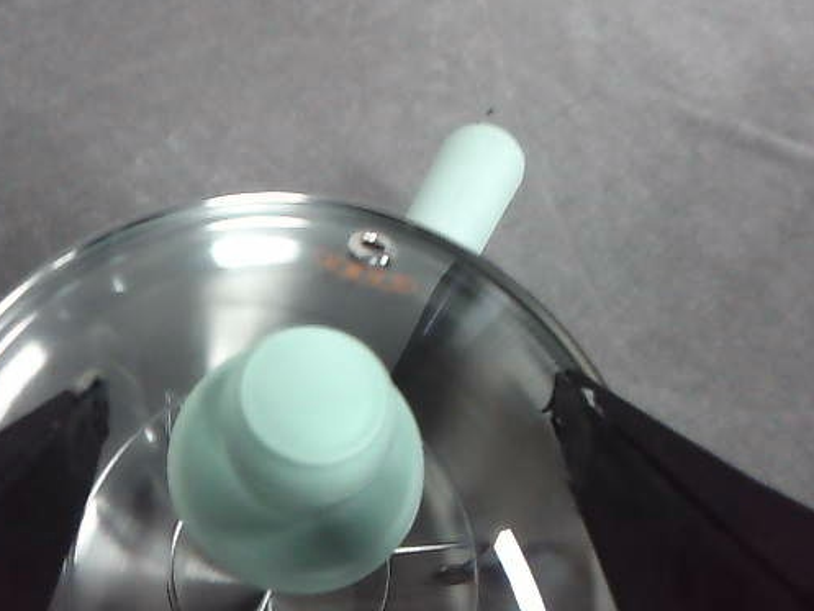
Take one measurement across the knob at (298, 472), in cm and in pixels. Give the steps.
True size: about 4.5 cm
Endpoints: (230, 360), (363, 578)
Size in the image = sqrt((363 - 230)^2 + (578 - 360)^2) = 255 px
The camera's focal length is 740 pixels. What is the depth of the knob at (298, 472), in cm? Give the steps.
Depth = focal length * true size / size in the image = 740 * 4.5 / 255 = 13.1 cm
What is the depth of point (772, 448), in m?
0.341
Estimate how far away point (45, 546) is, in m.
0.101
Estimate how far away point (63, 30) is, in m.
0.457
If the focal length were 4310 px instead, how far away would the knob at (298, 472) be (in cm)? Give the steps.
Depth = focal length * true size / size in the image = 4310 * 4.5 / 255 = 76.1 cm
